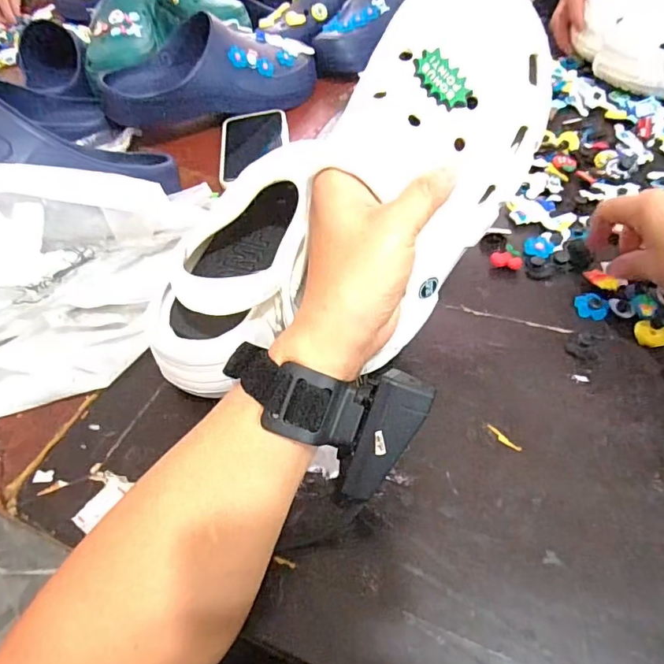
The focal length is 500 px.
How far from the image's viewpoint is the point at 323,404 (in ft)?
0.811

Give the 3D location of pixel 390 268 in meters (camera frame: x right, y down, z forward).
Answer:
(0.029, -0.031, 0.246)

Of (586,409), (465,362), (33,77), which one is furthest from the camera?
(33,77)

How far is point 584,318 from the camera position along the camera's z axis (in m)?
0.395

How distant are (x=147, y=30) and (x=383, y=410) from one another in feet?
2.357

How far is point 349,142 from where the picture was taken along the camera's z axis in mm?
271

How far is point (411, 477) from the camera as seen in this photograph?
320 mm

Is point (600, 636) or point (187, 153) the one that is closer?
point (600, 636)

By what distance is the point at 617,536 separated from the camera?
0.287m

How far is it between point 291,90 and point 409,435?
55.5cm

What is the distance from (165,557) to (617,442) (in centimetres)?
28.0

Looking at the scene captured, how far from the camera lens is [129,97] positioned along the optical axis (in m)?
0.583

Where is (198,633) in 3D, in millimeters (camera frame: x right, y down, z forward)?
(-63, 143, 237)

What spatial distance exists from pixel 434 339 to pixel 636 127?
1.263 ft

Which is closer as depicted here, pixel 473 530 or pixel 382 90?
pixel 382 90

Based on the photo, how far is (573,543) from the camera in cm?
28.7

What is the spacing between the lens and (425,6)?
0.868ft

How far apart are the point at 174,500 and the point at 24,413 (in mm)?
213

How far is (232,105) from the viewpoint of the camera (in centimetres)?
62.8

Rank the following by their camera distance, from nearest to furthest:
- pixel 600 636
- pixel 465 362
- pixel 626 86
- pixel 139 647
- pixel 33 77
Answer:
pixel 139 647
pixel 600 636
pixel 465 362
pixel 626 86
pixel 33 77

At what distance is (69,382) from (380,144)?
0.289m

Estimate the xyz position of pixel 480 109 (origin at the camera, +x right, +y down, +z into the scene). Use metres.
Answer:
(0.082, -0.124, 0.274)

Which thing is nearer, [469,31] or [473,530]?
[469,31]
